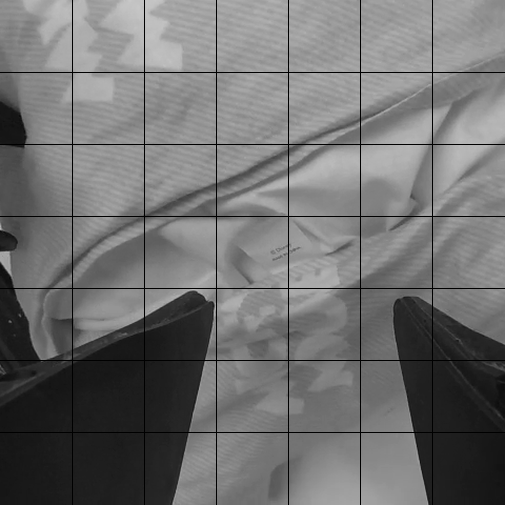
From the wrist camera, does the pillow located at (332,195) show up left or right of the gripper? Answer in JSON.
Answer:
{"answer": "right"}
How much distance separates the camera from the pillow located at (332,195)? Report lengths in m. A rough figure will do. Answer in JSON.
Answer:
{"answer_m": 0.16}
